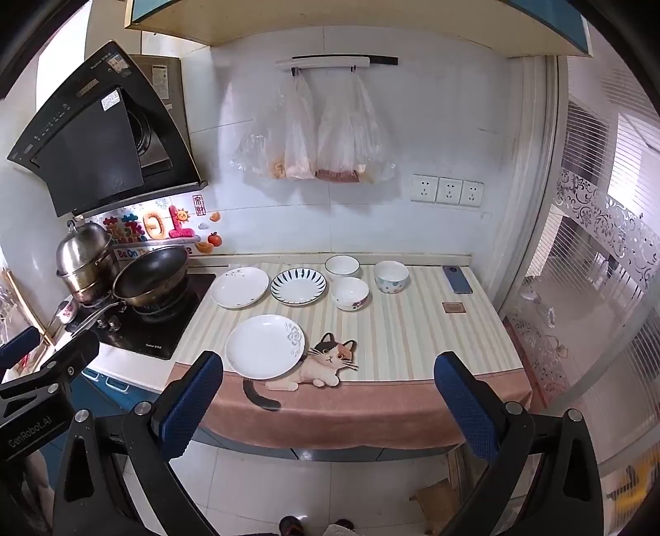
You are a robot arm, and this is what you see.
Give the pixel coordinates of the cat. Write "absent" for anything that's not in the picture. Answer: column 326, row 363
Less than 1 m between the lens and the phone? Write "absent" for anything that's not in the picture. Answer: yes
